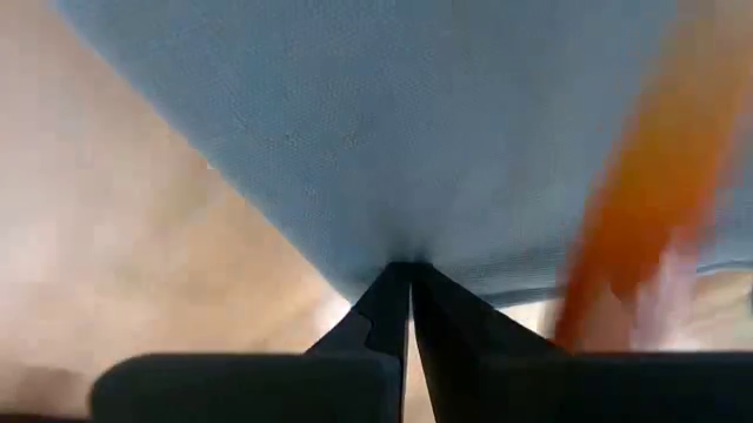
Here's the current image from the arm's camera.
I need the distance between the fingertips and the cloth at pixel (447,129). I need it in m.
Answer: Around 0.043 m.
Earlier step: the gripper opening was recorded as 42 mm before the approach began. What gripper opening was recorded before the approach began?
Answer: 42 mm
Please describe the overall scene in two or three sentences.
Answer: A blue-grey cloth lies on a light brown surface and is viewed from close range. Black gripper jaws extend into view from the bottom edge, and a blurred orange object appears on the right. Parts of the image are out of focus or blurred by motion.
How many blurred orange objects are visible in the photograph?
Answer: One orange object
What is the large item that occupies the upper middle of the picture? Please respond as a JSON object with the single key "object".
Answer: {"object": "blue-grey cloth"}
